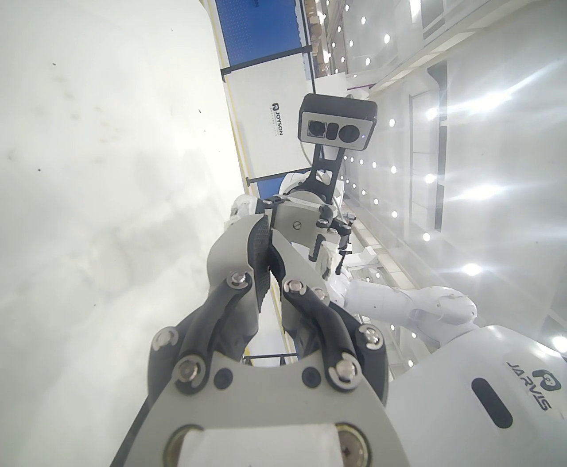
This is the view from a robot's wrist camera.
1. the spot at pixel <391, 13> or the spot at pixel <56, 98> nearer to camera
the spot at pixel <56, 98>
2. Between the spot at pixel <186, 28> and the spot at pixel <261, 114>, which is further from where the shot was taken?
the spot at pixel <261, 114>
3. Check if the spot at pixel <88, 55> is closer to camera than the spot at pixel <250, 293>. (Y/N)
N
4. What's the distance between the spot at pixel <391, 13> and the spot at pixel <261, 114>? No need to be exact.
413 cm
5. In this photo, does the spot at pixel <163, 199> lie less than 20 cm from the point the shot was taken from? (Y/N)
N
